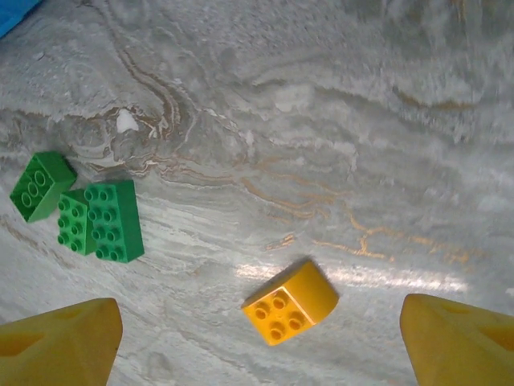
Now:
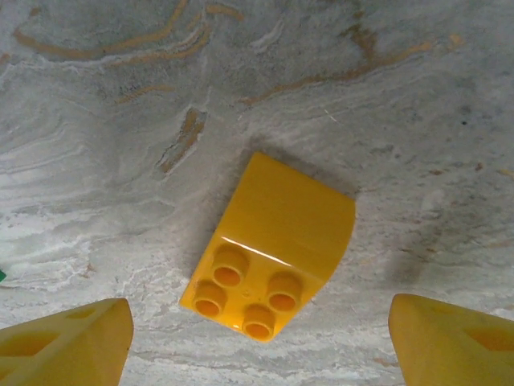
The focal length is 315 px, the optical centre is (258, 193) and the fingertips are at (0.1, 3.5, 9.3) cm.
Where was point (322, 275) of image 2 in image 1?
[315, 321]
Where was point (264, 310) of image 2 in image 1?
[283, 326]
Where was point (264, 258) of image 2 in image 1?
[294, 304]
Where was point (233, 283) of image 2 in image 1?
[279, 307]
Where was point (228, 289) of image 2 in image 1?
[274, 310]
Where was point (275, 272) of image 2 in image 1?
[296, 311]
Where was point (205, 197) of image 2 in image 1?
[277, 268]
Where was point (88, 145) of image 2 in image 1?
[240, 224]
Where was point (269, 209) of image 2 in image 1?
[305, 285]
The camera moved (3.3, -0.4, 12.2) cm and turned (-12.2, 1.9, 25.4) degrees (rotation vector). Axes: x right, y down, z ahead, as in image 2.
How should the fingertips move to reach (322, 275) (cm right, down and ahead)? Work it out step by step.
In image 1: (315, 321)
Lens distortion: small
Without the rotation = (315, 321) rotated by (12.2, -1.9, -25.4) degrees = (334, 218)
Disparity in y = 218 - 275 = -57 px
Pixels from centre = 218 - 193 = 25 px
Depth = (focal length · move down - pixels from centre · move ahead) / disparity = (315 · (-0.4) - 25 · 12.2) / (-57) = (-126 - 305) / (-57) = -431 / (-57) = 7.6 cm
Right of the camera = (x - centre x) · depth / focal length = (322 - 258) · 7.6 / 315 = 1.5 cm
Down from the camera = (y - centre y) · depth / focal length = (275 - 193) · 7.6 / 315 = 2.0 cm
From the fingertips = (right, down, depth) - fingertips = (1.5, 2.0, 7.6) - (0.1, 3.5, 9.3) = (1.4, -1.5, -1.7) cm
Between the fingers? no
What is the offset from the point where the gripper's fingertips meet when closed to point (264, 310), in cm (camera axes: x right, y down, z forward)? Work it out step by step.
In image 1: (283, 326)
Lens distortion: small
Without the rotation = (283, 326) rotated by (12.2, -1.9, -25.4) degrees = (309, 235)
Disparity in y = 235 - 310 = -75 px
Pixels from centre = 235 - 193 = 42 px
Depth = (focal length · move down - pixels from centre · move ahead) / disparity = (315 · (-0.4) - 42 · 12.2) / (-75) = (-126 - 512.4) / (-75) = -638.4 / (-75) = 8.5 cm
Right of the camera = (x - centre x) · depth / focal length = (264 - 258) · 8.5 / 315 = 0.2 cm
Down from the camera = (y - centre y) · depth / focal length = (310 - 193) · 8.5 / 315 = 3.2 cm
From the fingertips = (right, down, depth) - fingertips = (0.2, 3.2, 8.5) - (0.1, 3.5, 9.3) = (0.1, -0.3, -0.8) cm
Between the fingers? yes
